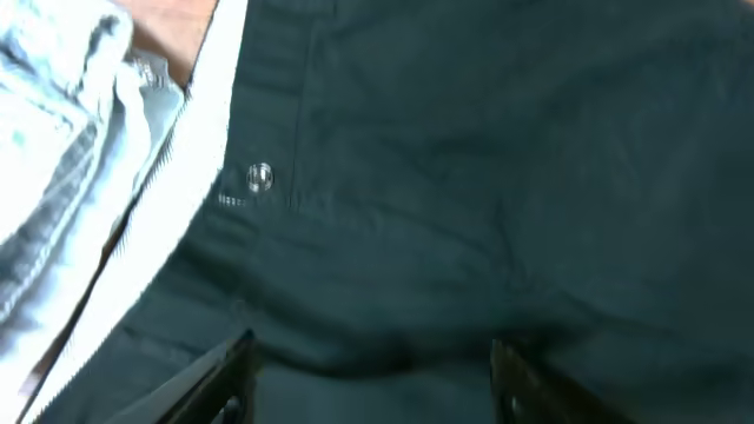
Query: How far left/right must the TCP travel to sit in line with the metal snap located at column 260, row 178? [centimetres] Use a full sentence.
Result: Relative to the jaws, the side-to-side position of the metal snap located at column 260, row 178 is 7.0 cm to the left.
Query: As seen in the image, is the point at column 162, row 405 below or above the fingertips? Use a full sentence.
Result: The point at column 162, row 405 appears below the fingertips in the image.
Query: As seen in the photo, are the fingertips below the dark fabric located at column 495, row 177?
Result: Yes.
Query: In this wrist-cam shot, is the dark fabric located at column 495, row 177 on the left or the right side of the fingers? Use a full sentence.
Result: Relative to my fingers, the dark fabric located at column 495, row 177 is on my right.
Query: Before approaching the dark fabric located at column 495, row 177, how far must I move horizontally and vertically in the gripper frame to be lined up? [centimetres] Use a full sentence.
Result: The in-plane displacement from the gripper axis to the dark fabric located at column 495, row 177 amounts to 8.1 cm to the right and 2.1 cm down.
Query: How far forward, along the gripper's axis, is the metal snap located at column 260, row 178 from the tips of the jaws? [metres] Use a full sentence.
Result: Moving straight along its axis, the tool tip reaches the level of the metal snap located at column 260, row 178 after 0.144 m.
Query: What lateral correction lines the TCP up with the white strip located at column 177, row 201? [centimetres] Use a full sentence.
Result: The off-center distance of the white strip located at column 177, row 201 from the gripper centerline is 11.5 cm to the left.
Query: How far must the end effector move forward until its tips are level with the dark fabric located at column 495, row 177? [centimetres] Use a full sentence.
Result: To be level with the dark fabric located at column 495, row 177, the gripper must still advance 17.5 cm.
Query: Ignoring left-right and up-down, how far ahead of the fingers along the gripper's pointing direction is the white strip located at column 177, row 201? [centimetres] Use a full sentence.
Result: The approach depth from the fingertips to the white strip located at column 177, row 201 is about 12.8 cm.
